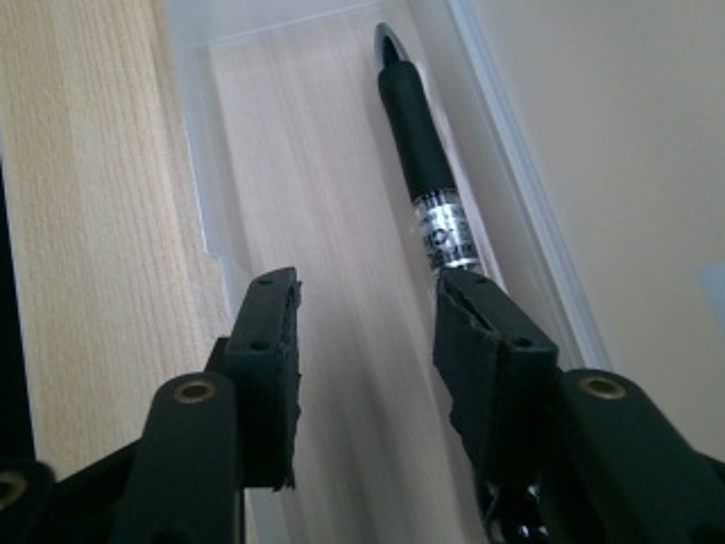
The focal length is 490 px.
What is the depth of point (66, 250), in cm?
13.5
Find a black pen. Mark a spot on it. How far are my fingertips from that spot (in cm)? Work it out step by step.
Where the fingertips would meet: at (364, 300), depth ≈ 11.2 cm
Black pen: at (440, 216), depth ≈ 10.2 cm
Forward = object depth - fingertip depth = 10.2 - 11.2 = -1.0 cm
Right of the fingertips ≈ 1.5 cm
Down from the fingertips ≈ -1.8 cm
Total distance = sqrt(forward^2 + right^2 + down^2) = sqrt((-1.0)^2 + 1.5^2 + (-1.8)^2) = 2.5 cm
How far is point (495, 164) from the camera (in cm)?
13.5
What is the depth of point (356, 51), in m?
0.15
